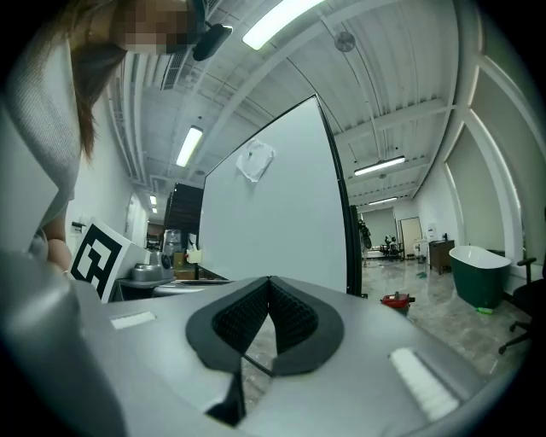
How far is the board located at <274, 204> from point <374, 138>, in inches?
~99.8 in

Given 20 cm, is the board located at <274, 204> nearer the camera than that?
no

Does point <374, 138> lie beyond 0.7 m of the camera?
yes

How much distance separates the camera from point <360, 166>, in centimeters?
~262.8 cm

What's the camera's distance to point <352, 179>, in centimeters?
~310.0 cm

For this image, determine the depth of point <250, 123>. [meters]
~1.641 m

